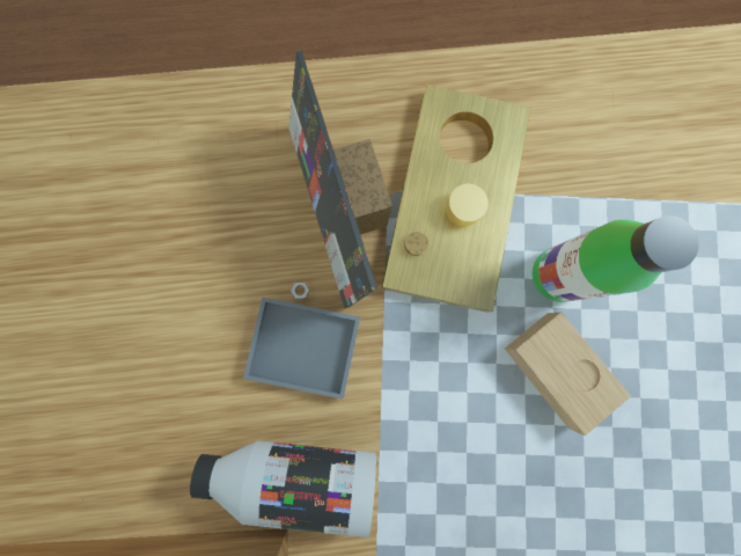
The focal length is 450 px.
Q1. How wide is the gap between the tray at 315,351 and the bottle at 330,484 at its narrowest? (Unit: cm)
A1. 3.7 cm

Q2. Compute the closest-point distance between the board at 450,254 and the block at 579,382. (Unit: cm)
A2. 3.1 cm

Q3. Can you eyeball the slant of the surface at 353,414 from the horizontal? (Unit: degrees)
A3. 0 deg

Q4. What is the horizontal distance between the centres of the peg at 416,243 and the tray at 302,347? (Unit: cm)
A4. 12.3 cm

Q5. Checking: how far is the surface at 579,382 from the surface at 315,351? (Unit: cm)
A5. 20.8 cm

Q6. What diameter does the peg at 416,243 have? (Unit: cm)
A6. 1.9 cm

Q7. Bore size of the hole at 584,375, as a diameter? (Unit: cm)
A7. 2.4 cm

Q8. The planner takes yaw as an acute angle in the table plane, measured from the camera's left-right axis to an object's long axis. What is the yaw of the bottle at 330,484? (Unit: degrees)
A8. 6 deg

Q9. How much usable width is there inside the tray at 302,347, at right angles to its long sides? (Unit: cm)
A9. 5.9 cm

